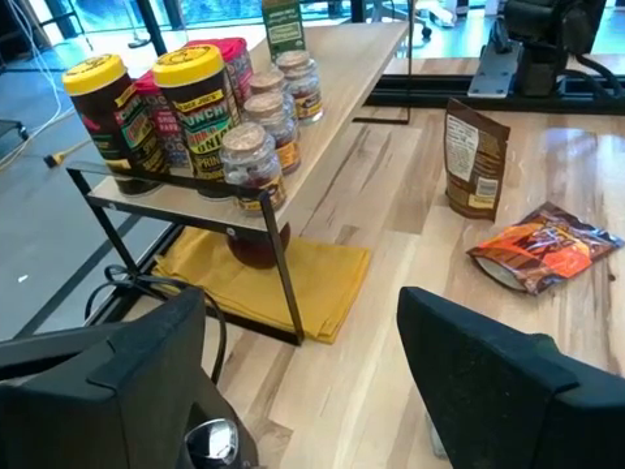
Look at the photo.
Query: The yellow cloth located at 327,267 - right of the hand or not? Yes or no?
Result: Yes.
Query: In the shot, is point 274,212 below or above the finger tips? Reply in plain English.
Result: Point 274,212 appears above the finger tips in the shot.
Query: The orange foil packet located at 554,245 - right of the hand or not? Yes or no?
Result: Yes.
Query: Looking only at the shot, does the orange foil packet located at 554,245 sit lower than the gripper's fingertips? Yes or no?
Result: No.
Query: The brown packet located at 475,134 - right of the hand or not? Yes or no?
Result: Yes.
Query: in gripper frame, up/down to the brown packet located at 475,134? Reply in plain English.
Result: In the tool frame, the up-or-down offset from the tool line to the brown packet located at 475,134 is 1.2 cm up.
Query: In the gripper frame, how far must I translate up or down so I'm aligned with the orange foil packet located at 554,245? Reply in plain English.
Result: For the arm to point straight at the orange foil packet located at 554,245, its up/down shift in gripper coordinates is 8.7 cm down.
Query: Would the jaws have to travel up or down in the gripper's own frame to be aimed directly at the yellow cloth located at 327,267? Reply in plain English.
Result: In gripper coordinates, the vertical direction toward the yellow cloth located at 327,267 is down.
